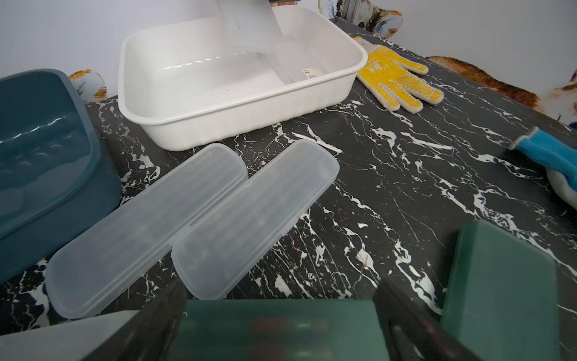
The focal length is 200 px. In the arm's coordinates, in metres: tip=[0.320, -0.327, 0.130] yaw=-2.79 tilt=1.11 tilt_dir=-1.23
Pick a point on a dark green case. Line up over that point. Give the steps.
Dark green case: pixel (281, 331)
Where the gripper would land: (280, 311)
Error right in the image: about 0.001 m
Error up in the image: about -0.013 m
Image right, in the arm's axes = (cos(yaw), sin(yaw)) = (cos(-2.79), sin(-2.79)) = (-0.939, -0.344)
Image up, in the arm's axes = (-sin(yaw), cos(yaw)) = (0.344, -0.939)
Move = error right * image right + error up * image up = 0.001 * (-0.939, -0.344) + (-0.013) * (0.344, -0.939) = (-0.005, 0.012) m
New position = tip + move = (0.320, -0.327) + (-0.005, 0.012) = (0.315, -0.315) m
Distance to move = sqrt((-0.005)^2 + 0.012^2) = 0.013 m
Lined up already (within 0.02 m)? 0.013 < 0.02, so yes
